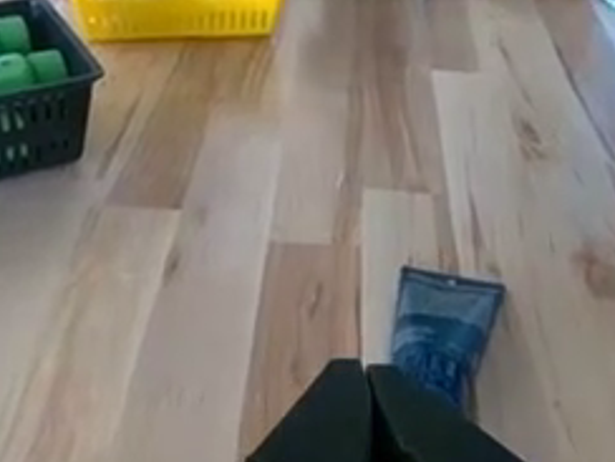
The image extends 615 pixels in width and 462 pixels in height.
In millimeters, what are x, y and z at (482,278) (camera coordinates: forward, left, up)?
(367, -78, -22)

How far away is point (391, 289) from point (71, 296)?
0.138 metres

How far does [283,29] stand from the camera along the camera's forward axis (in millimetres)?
581

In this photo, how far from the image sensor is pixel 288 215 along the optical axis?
400 mm

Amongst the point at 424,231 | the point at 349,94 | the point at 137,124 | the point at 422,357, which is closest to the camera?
the point at 422,357

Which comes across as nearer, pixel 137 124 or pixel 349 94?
pixel 137 124

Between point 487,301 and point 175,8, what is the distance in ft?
1.003

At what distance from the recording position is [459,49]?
1.859 ft

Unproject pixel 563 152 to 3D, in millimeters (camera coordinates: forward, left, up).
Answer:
(462, -143, 43)

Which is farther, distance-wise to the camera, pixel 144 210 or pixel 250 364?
pixel 144 210

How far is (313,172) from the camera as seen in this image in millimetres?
431

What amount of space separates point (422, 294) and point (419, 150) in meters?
0.138

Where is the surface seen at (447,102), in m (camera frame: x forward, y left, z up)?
(0.504, -0.085, 0.078)

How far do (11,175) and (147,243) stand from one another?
9.0 cm

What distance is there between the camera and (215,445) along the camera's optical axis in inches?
11.23

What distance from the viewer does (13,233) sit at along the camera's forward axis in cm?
37.8

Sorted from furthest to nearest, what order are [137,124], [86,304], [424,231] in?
[137,124] → [424,231] → [86,304]

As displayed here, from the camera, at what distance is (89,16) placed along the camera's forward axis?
53.0 centimetres

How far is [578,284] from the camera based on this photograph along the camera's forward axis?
369 millimetres

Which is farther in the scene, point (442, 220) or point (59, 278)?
point (442, 220)

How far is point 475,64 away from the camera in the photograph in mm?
549

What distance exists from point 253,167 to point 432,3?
269 millimetres

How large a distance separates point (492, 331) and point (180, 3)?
0.314 m
